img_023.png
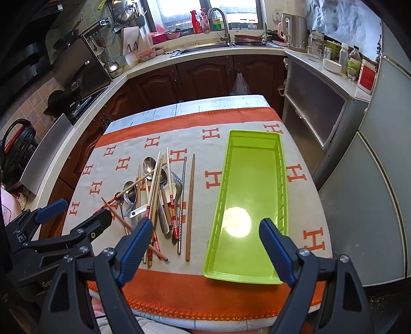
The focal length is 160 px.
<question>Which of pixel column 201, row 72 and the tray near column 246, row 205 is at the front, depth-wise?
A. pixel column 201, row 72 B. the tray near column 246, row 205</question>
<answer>B.</answer>
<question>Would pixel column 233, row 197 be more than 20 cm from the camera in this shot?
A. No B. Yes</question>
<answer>B.</answer>
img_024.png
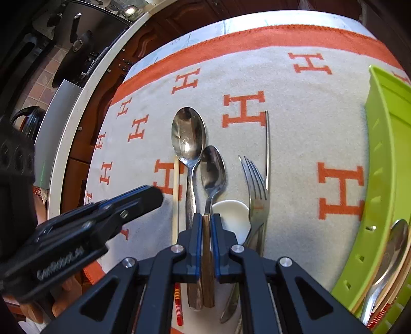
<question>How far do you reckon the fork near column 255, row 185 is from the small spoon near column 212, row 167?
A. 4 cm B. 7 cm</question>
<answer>A.</answer>
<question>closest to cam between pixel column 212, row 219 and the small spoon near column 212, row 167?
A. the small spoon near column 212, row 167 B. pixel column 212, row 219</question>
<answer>B.</answer>
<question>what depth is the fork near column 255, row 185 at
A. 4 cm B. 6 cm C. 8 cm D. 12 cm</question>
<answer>D.</answer>
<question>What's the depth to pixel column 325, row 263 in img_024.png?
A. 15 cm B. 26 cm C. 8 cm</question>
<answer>C.</answer>
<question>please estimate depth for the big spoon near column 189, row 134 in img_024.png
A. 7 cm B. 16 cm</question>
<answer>B.</answer>
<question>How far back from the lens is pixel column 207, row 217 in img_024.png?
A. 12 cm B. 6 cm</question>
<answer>A.</answer>
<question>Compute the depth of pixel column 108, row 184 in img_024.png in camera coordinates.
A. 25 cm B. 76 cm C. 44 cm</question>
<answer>A.</answer>
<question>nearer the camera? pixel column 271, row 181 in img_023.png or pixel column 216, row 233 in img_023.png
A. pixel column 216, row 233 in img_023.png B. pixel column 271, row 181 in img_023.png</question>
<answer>A.</answer>
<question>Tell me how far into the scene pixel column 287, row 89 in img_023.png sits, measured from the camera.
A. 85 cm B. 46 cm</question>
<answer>A.</answer>
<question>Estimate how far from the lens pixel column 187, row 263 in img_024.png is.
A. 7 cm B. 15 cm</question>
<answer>A.</answer>
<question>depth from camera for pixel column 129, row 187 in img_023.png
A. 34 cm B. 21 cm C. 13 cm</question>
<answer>A.</answer>
